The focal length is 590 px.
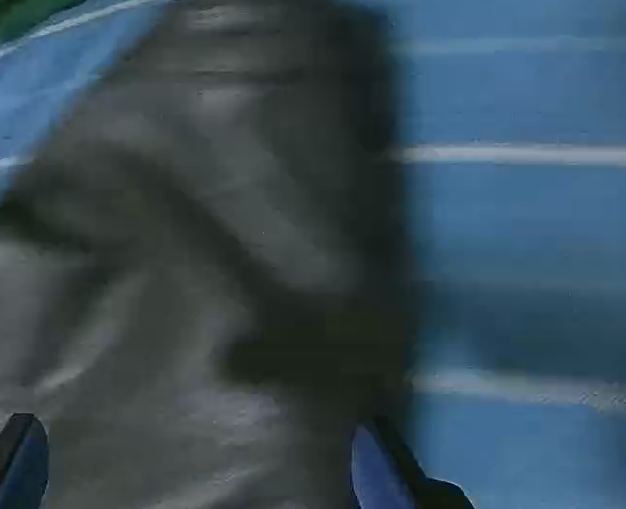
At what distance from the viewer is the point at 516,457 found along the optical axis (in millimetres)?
172

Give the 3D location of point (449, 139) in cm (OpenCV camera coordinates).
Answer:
(4.3, -3.5, 18.0)

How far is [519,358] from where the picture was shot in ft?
0.570

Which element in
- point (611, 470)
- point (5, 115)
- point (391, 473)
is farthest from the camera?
point (5, 115)

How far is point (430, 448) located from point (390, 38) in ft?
0.436

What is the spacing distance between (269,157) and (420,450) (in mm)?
106

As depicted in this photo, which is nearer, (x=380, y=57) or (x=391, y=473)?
(x=391, y=473)

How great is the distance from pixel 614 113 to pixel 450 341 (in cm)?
8.8

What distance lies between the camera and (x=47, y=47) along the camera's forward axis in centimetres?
24.9

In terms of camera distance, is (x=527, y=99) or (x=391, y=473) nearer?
(x=391, y=473)

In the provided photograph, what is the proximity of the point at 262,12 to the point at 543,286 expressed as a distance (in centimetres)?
12.4

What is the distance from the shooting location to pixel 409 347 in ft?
0.608

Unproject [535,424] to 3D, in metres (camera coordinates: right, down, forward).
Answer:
(0.071, 0.051, 0.170)

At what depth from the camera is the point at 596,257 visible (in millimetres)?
164

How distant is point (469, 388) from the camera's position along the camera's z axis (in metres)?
0.178

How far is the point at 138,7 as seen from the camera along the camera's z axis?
0.225 m

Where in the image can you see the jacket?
[163,349]

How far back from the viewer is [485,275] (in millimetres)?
178
